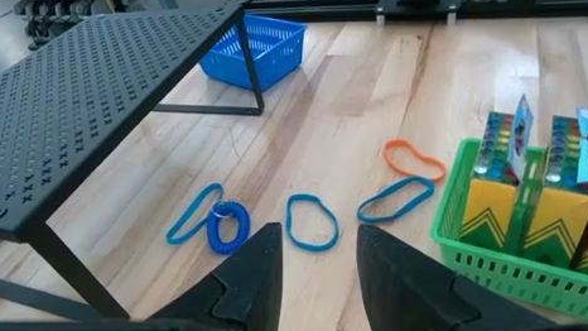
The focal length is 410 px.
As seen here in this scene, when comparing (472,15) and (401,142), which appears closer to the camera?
(401,142)

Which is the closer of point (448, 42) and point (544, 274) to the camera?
point (544, 274)

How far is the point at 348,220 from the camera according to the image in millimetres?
367

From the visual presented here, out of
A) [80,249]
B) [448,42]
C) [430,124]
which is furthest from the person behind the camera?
[448,42]

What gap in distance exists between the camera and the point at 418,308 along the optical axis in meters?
0.069

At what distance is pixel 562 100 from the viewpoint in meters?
0.442

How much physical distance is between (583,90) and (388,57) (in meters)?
0.235

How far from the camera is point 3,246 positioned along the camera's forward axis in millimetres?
419

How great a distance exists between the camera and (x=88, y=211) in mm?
440

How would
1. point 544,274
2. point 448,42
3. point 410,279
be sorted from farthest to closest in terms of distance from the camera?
point 448,42, point 544,274, point 410,279

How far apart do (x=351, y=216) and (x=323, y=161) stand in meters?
0.084

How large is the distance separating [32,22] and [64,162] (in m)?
3.418

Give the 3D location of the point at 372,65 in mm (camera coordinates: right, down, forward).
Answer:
(109, -139, 571)

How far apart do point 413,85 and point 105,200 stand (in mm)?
391

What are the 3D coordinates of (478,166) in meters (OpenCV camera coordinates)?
(0.112, 0.000, 0.249)

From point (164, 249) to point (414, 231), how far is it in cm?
22.6

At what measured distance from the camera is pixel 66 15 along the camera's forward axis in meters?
2.778

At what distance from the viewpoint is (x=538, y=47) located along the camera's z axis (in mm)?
531

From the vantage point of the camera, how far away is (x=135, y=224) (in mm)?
411

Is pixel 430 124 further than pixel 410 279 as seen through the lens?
Yes

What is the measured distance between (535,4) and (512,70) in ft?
0.520

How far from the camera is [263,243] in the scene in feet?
0.299

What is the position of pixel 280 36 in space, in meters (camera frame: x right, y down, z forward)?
(-0.020, -0.186, 0.591)
